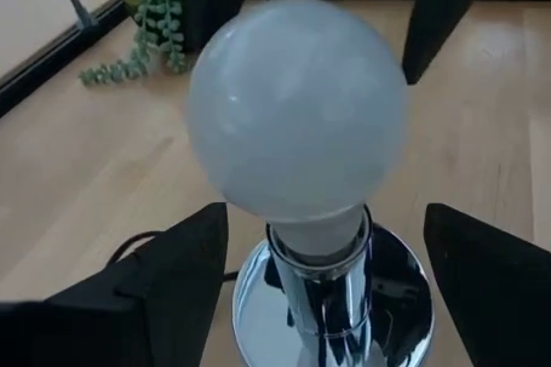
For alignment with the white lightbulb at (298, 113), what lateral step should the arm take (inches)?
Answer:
0.3 left
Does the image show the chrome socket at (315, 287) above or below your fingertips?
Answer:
below
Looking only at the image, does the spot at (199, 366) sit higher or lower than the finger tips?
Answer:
lower
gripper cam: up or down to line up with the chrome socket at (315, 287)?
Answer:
down
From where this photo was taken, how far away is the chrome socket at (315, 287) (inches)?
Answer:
5.9
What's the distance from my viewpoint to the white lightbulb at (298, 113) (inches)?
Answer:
3.2
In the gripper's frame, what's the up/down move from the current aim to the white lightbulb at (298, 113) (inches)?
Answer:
1.4 up
